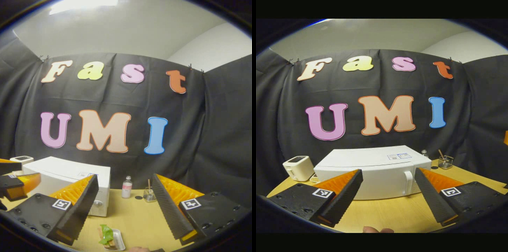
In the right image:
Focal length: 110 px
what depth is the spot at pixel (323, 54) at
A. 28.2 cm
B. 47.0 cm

B. 47.0 cm

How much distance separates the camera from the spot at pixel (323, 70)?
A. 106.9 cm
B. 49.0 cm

B. 49.0 cm

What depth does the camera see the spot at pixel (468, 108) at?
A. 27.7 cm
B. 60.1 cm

B. 60.1 cm

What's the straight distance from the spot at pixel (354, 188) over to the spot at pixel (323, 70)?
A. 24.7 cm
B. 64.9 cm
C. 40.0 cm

B. 64.9 cm

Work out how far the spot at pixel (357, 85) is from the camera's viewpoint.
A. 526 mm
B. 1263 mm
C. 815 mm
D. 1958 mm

A. 526 mm

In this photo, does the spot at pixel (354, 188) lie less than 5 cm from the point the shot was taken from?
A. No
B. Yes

A. No

